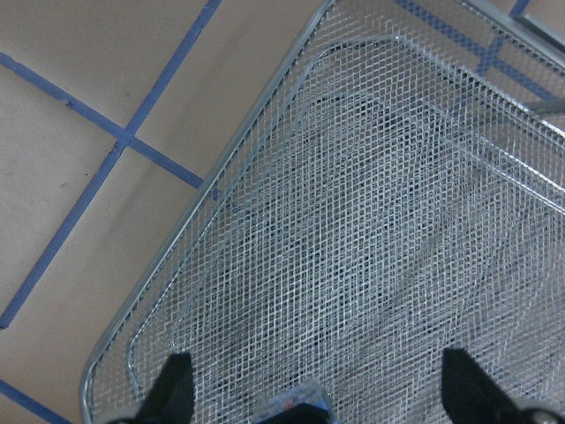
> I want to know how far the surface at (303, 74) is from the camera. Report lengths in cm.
22.4 centimeters.
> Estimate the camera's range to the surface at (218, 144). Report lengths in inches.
14.4 inches.
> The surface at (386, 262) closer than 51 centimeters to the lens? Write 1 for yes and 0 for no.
1
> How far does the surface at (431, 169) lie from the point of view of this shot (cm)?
33.1 centimeters.
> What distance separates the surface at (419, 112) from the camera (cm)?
32.9 centimeters.
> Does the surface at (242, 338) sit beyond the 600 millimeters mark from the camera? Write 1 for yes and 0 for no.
0
